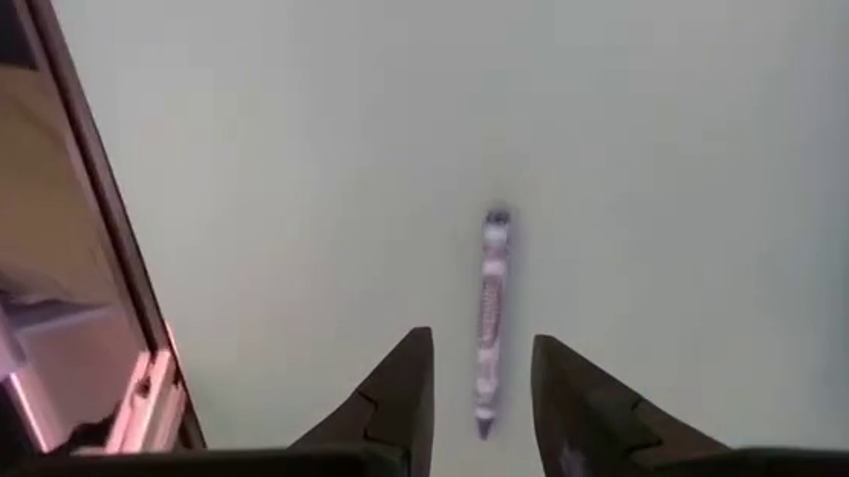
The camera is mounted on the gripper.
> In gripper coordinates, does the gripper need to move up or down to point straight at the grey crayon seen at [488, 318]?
down
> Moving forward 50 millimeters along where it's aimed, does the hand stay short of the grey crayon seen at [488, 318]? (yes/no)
yes
